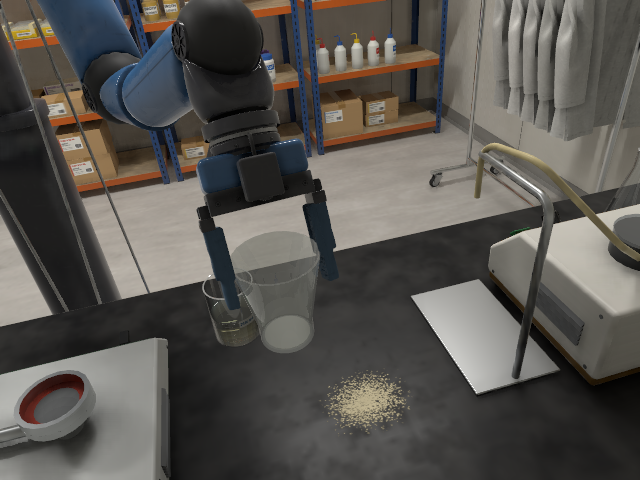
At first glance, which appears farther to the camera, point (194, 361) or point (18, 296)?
point (18, 296)

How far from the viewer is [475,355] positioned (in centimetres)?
65.1

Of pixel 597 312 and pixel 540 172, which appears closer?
pixel 597 312

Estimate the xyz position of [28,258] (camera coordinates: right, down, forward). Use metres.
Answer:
(-0.682, 0.043, 1.134)

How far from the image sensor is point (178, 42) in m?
0.407

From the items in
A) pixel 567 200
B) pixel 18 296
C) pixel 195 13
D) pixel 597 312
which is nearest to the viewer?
pixel 195 13

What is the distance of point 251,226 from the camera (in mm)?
2613

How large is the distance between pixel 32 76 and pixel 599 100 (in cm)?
312.4

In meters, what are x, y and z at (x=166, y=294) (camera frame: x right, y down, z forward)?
(-0.261, 0.093, 0.823)

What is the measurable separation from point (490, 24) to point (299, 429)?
9.720 ft

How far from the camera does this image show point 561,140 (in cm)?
252.6

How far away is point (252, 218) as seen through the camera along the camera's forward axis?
8.799ft

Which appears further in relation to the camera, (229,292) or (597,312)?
(597,312)

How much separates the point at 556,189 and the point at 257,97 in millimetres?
2599

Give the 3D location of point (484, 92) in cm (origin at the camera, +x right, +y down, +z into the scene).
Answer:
(105.8, -94.9, 311.6)

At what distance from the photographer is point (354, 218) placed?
259.5 centimetres

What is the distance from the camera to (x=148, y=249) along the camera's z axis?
2.506 metres

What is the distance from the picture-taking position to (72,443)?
50.3 cm

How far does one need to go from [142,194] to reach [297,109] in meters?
1.287

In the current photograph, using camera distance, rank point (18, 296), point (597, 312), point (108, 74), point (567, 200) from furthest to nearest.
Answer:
point (18, 296) > point (567, 200) > point (108, 74) > point (597, 312)

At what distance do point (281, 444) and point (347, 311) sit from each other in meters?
0.240

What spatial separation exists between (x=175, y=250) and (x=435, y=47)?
2.462 m

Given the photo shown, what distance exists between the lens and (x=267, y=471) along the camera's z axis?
21.45 inches
